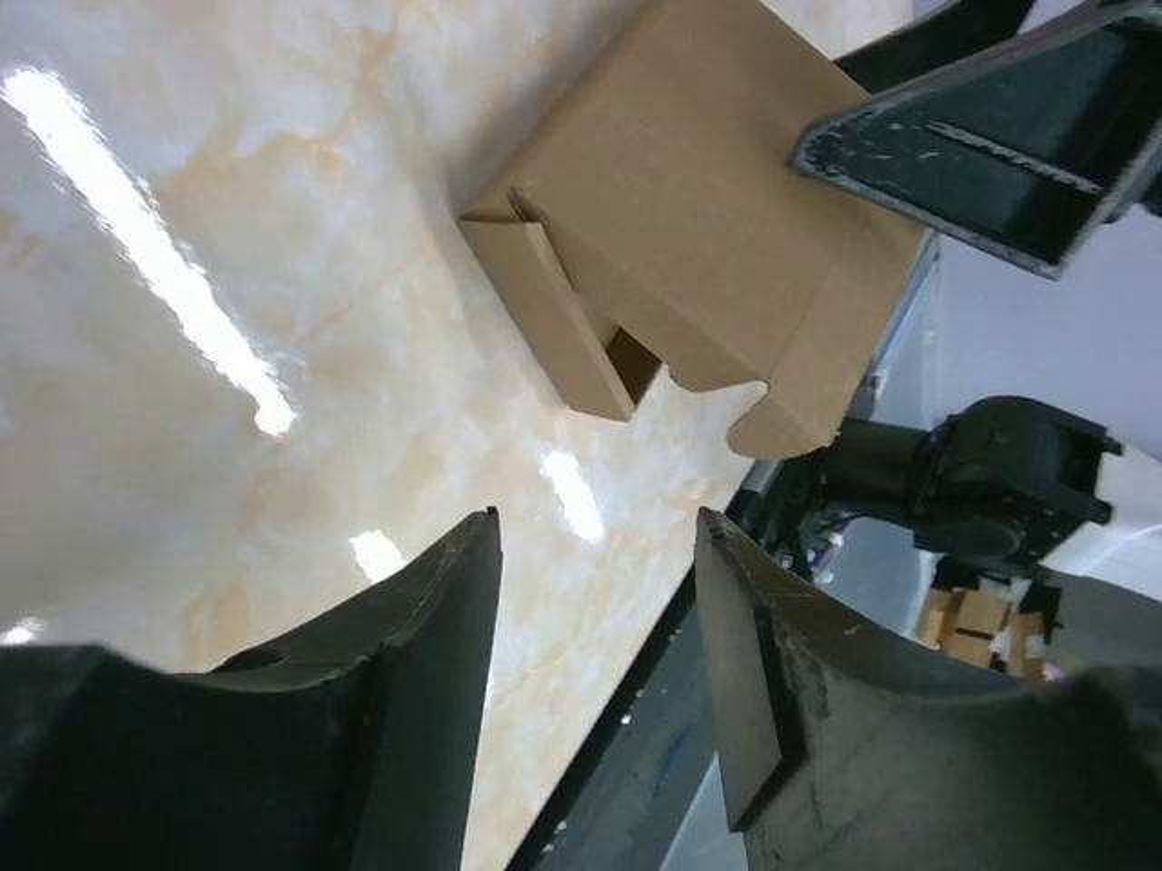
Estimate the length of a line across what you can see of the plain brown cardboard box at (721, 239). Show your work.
Physical size ≈ 14.1 cm
Edge pixels: (575, 408), (856, 85)
Apparent size = √((856 - 575)² + (408 - 85)²) = 428 px
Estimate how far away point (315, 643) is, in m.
0.079
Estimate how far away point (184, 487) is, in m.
0.148
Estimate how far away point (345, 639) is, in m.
0.081
